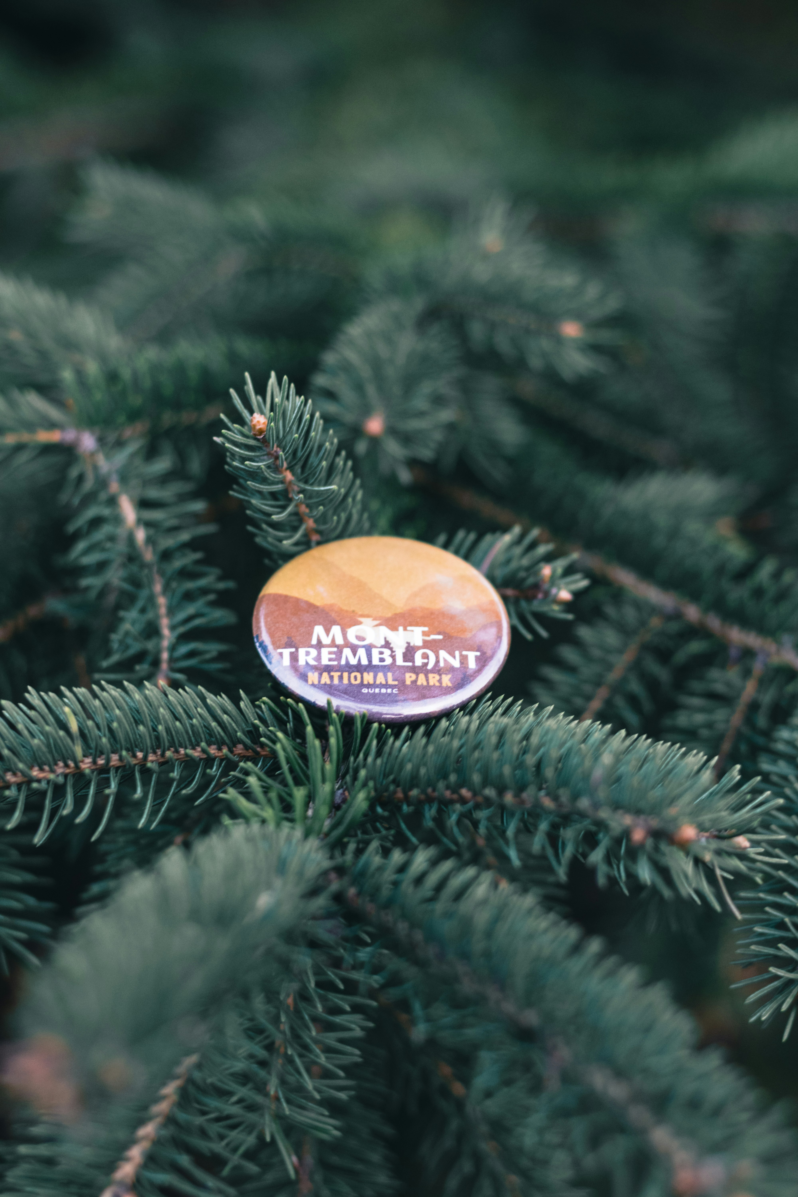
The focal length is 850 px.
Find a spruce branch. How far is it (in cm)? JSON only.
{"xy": [580, 795], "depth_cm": 16.5}
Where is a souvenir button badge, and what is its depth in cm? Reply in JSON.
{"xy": [382, 627], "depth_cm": 20.1}
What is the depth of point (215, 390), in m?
0.264
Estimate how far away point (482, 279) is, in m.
0.270
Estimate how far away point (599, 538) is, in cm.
26.3
